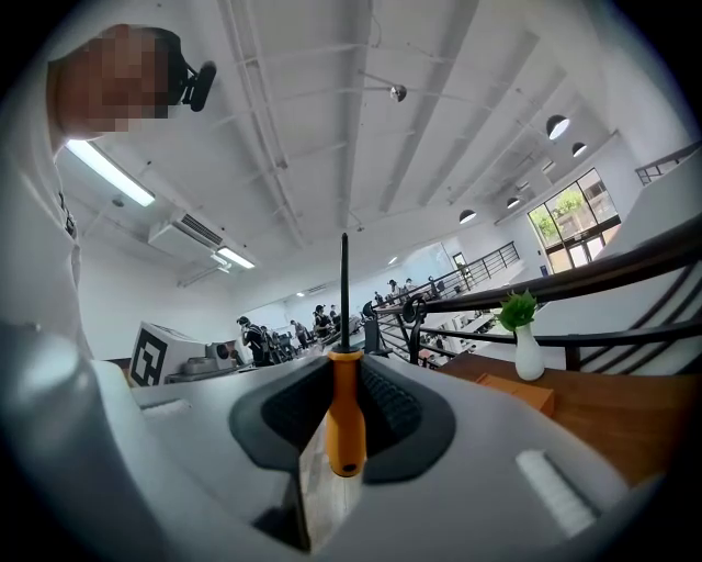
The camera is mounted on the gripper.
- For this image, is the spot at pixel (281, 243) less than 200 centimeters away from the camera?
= No.
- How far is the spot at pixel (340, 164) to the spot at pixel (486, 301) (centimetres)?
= 318
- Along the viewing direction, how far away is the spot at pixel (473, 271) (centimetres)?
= 509
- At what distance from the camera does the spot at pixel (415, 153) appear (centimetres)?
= 281
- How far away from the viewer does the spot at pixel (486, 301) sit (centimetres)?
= 60
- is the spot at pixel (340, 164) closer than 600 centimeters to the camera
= Yes.
